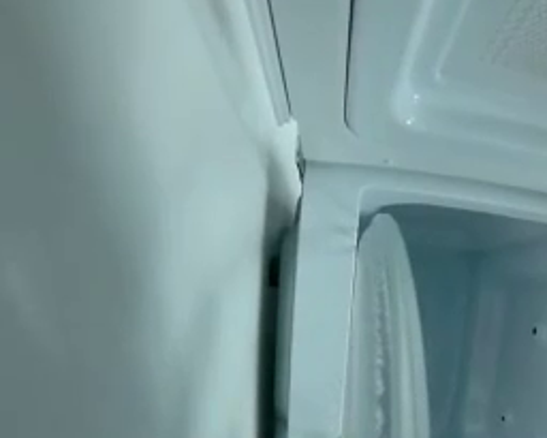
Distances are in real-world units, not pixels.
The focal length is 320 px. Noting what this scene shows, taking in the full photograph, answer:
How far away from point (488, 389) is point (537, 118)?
34.2 cm

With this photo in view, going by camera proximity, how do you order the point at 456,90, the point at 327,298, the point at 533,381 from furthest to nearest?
the point at 533,381 → the point at 327,298 → the point at 456,90

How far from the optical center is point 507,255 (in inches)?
11.04

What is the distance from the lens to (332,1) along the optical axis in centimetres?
7.4

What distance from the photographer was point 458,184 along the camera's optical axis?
0.146m

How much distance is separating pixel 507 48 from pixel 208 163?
9.9cm

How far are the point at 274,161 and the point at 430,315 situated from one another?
0.312m

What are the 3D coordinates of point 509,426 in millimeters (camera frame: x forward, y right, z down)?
(229, 242, 213)

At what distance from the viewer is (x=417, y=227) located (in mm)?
333

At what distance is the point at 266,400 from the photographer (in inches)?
6.99

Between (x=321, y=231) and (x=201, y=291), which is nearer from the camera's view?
(x=201, y=291)

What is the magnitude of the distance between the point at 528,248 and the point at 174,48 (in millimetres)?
309

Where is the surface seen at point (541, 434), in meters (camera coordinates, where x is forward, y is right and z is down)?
(0.173, 0.228, 0.182)

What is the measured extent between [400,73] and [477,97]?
34 millimetres

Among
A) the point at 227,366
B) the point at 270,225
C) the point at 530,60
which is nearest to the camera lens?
the point at 530,60

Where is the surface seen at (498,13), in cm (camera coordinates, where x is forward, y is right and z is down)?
(7.0, 5.6, -6.0)

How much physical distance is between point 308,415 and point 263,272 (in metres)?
0.079

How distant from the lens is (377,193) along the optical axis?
15.9 cm

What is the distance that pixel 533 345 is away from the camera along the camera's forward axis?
22.6 cm

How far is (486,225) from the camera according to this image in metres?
0.262

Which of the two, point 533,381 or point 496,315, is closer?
point 533,381

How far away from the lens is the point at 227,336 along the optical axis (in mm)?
129

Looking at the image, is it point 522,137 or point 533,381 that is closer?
point 522,137
